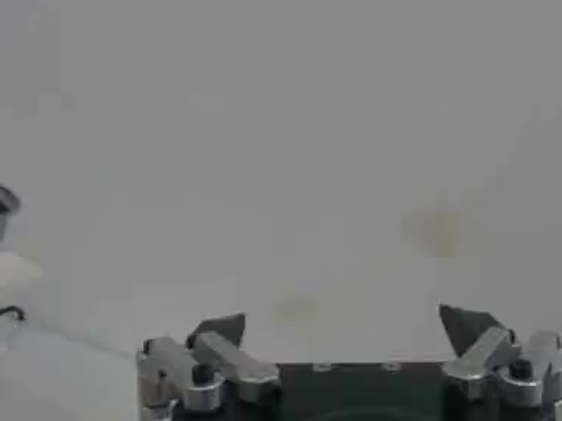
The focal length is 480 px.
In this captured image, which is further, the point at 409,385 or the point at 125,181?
the point at 125,181

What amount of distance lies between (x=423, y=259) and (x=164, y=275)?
360 millimetres

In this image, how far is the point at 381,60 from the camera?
623mm

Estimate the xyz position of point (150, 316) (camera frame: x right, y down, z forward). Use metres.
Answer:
(-0.182, 0.149, 0.689)

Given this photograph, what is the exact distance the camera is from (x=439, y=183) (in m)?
0.629

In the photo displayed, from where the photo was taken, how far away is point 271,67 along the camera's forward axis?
2.108 ft

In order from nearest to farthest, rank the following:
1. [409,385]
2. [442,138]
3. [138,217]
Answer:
[409,385] → [442,138] → [138,217]

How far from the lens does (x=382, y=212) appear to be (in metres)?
0.642

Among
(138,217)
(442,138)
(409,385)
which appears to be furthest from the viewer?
(138,217)

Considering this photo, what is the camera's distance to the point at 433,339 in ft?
2.137

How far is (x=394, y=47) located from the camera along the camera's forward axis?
618 millimetres

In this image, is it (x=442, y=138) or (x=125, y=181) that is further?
(x=125, y=181)

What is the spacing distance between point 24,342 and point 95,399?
0.150 m

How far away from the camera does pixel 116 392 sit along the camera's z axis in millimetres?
597

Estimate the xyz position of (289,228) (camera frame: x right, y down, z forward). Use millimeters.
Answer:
(13, 25, 658)

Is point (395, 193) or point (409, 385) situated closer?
point (409, 385)

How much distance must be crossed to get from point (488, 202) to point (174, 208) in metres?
0.430

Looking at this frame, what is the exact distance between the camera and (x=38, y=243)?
701 millimetres

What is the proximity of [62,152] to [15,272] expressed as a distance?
0.393 metres

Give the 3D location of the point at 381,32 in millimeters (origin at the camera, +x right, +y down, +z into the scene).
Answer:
(133, -235, 619)

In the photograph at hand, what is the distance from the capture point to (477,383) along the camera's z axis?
12.4 centimetres

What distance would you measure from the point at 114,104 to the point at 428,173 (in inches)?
17.51

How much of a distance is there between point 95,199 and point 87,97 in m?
0.144
